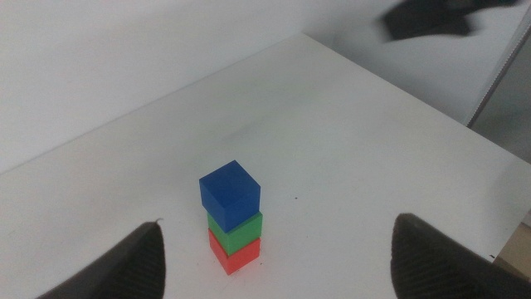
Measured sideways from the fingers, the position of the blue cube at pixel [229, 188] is 4.3cm left.
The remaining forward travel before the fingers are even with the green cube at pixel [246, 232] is 28.8cm.
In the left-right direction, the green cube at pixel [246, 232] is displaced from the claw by 2.7cm left.
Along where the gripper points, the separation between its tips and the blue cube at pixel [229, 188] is 27.1cm.
